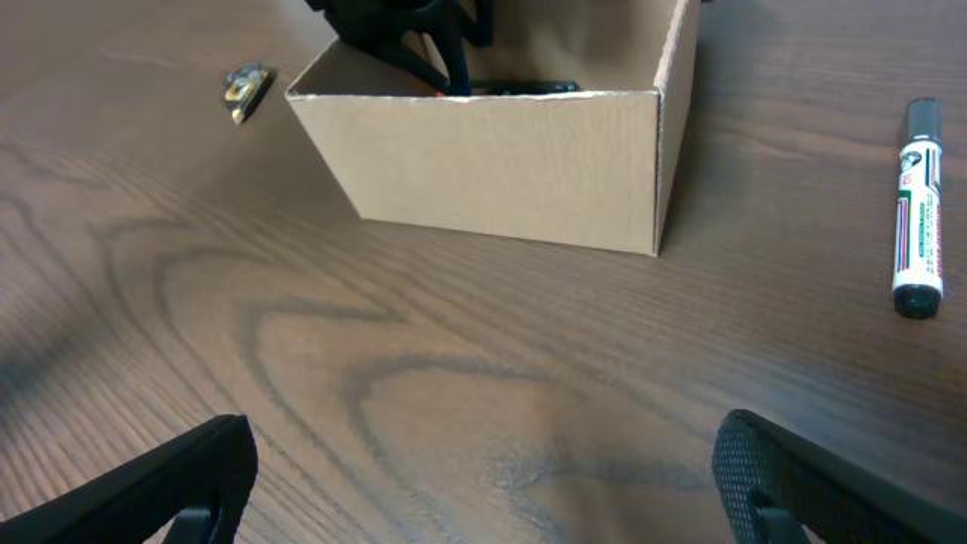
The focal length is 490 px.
1. With respect to the TCP, which is closer, the container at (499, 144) or the black marker?
The container is closer.
